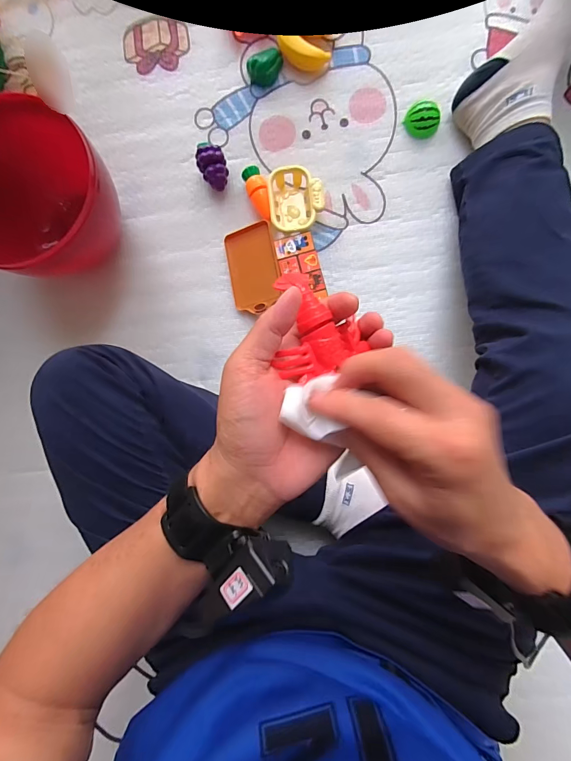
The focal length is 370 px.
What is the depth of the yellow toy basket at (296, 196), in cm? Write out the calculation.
Opposite edges: (296, 165), (296, 233)
Real size ≈ 10.0 cm
Size in the image = 233 - 165 = 68 px
Distance = focal length * real size / size in the image = 370 * 10.0 / 68 = 54.4 cm
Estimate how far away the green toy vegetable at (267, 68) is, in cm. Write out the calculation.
Opposite edges: (264, 49), (264, 88)
Real size ≈ 5.9 cm
Size in the image = 88 - 49 = 39 px
Distance = focal length * real size / size in the image = 370 * 5.9 / 39 = 56.0 cm
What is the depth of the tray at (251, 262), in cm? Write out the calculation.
Opposite edges: (245, 227), (262, 312)
Real size ≈ 12.9 cm
Size in the image = sqrt((262 - 245)^2 + (312 - 227)^2) = 87 px
Distance = focal length * real size / size in the image = 370 * 12.9 / 87 = 54.9 cm
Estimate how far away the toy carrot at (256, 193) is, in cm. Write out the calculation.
Opposite edges: (251, 165), (267, 222)
Real size ≈ 8.7 cm
Size in the image = sqrt((267 - 251)^2 + (222 - 165)^2) = 59 px
Distance = focal length * real size / size in the image = 370 * 8.7 / 59 = 54.6 cm
